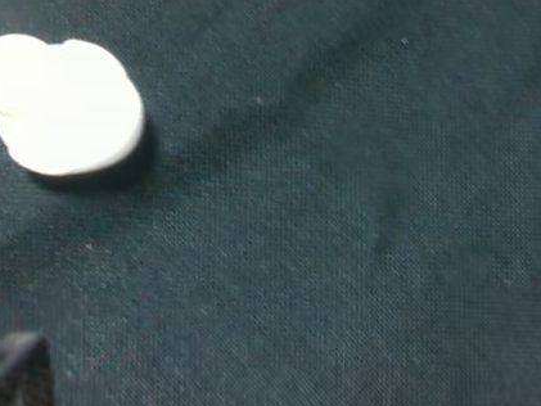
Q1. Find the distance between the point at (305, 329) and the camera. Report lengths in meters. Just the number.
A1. 0.280

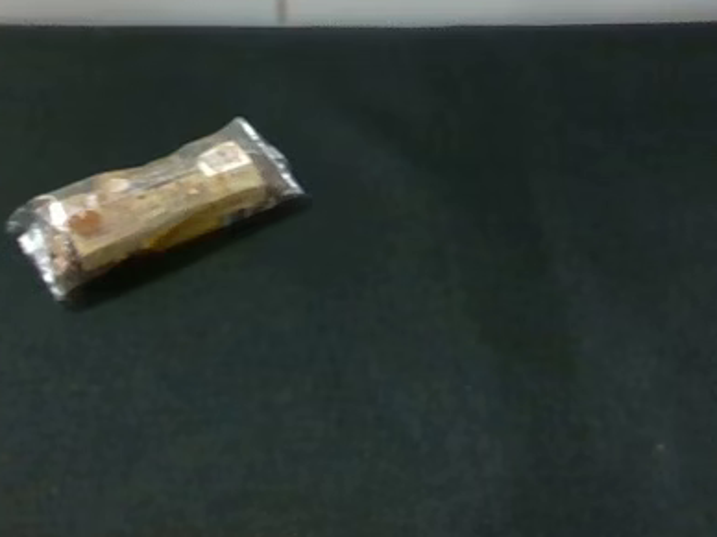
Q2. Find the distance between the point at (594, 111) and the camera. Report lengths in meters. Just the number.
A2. 0.618

